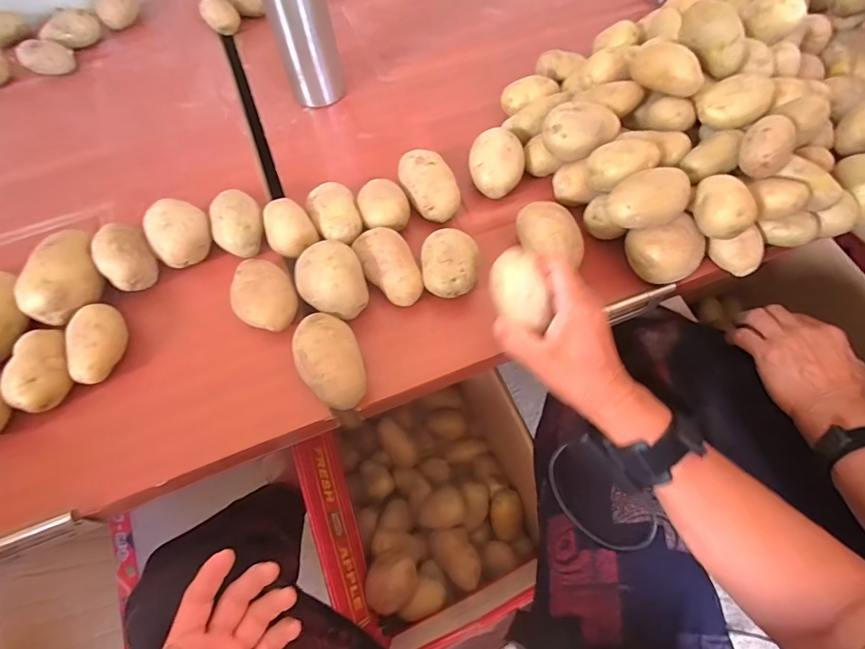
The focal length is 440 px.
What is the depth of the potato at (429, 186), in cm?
48.5
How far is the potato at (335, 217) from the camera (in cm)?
47.1
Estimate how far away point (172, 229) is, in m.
0.422
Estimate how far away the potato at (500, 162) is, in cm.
48.6
